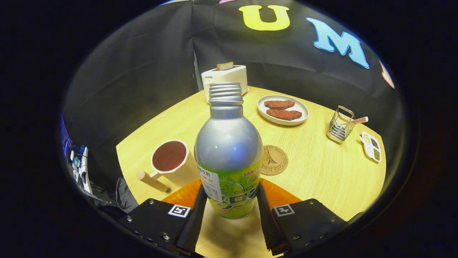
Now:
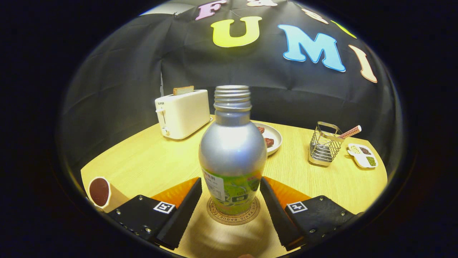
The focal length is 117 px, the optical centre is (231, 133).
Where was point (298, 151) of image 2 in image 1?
[320, 126]
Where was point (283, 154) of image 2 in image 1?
[308, 126]
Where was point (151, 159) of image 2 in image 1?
[200, 125]
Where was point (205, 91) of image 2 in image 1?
[244, 67]
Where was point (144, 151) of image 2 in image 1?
[190, 119]
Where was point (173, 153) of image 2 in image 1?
hidden
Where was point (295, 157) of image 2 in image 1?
[317, 130]
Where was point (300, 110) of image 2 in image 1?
[326, 92]
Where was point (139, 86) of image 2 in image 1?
[172, 63]
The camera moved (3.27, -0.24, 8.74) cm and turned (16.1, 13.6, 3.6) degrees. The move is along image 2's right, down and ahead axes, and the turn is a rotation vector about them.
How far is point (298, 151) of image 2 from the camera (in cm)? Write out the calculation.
In image 1: (320, 126)
Lens distortion: too large to triangulate
Depth ≈ 28.0 cm
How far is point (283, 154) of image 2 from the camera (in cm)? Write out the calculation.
In image 1: (308, 126)
Lens distortion: too large to triangulate
Depth ≈ 28.1 cm
